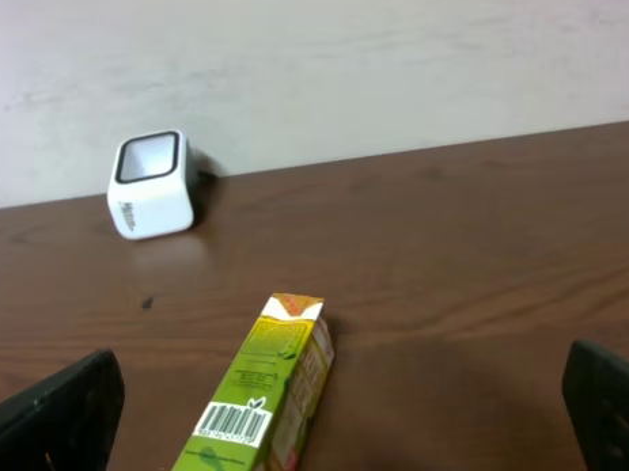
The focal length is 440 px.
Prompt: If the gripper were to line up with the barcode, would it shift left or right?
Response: Left

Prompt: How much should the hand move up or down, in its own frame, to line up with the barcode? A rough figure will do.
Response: Down by 11 cm

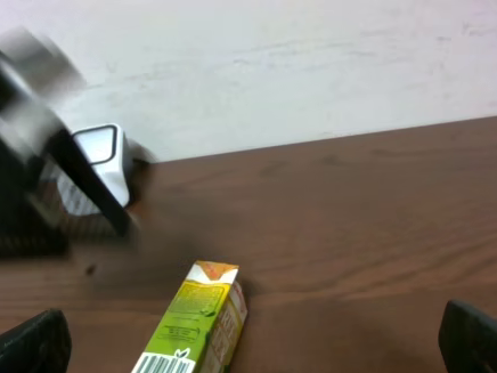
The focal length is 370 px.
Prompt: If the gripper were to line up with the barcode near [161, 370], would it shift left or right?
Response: Left

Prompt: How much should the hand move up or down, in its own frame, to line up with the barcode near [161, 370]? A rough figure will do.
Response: Down by 11 cm

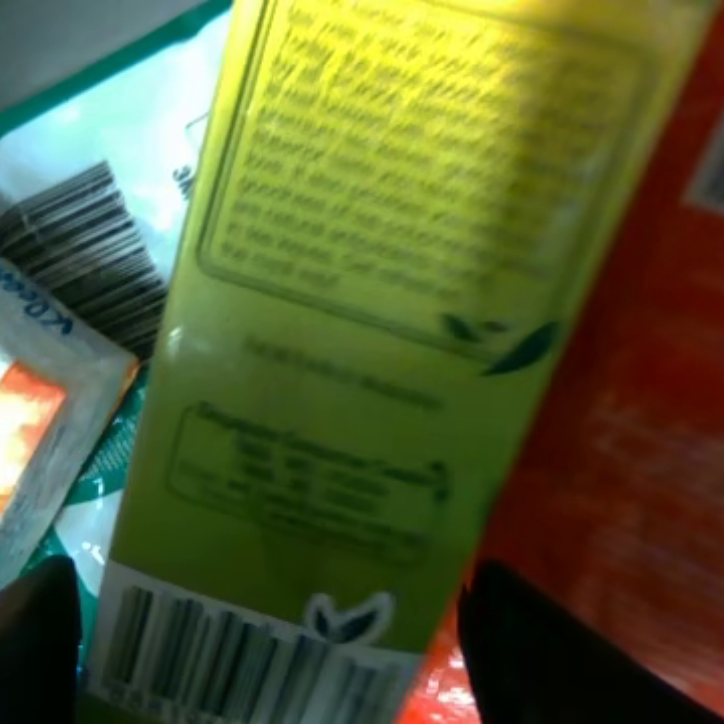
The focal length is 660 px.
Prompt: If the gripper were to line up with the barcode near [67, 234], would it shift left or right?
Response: Left

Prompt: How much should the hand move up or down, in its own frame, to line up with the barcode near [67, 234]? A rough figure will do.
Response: Up by 4 cm

